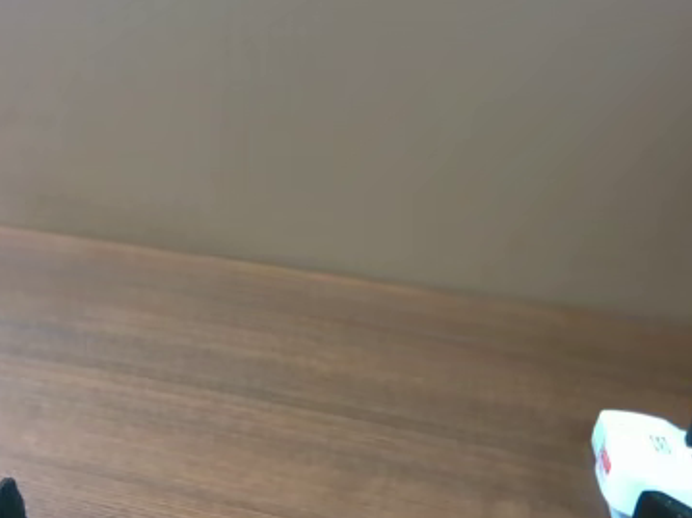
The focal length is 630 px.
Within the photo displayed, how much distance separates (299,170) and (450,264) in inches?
6.83

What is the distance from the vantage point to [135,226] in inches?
25.97

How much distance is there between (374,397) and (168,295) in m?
0.23

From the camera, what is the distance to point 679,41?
0.52 m

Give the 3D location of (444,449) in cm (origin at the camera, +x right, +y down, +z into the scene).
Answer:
(6.3, 12.3, 39.9)

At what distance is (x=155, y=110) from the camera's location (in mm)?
611

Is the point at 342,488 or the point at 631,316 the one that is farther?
the point at 631,316

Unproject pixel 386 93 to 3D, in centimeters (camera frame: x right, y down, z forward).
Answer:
(3.6, -14.8, 57.2)

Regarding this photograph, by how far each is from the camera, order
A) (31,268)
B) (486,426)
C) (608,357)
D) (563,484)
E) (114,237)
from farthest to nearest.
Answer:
(114,237), (31,268), (608,357), (486,426), (563,484)

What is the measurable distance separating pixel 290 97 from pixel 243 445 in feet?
1.10

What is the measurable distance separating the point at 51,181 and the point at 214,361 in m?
0.33

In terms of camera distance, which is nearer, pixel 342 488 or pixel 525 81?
pixel 342 488

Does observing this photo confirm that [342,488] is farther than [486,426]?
No

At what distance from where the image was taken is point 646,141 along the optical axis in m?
0.55

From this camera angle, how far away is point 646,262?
590 millimetres

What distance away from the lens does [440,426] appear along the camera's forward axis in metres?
0.42

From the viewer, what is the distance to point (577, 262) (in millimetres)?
600

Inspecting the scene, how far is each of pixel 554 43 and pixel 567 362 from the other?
26.8 centimetres

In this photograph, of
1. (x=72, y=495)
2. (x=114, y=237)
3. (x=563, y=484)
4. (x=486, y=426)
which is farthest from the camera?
(x=114, y=237)

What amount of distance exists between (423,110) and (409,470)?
12.95 inches

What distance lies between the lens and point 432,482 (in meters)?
0.37

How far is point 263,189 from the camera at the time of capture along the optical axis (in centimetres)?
62.2

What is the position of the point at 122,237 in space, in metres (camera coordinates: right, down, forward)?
(-0.240, -0.022, 0.667)
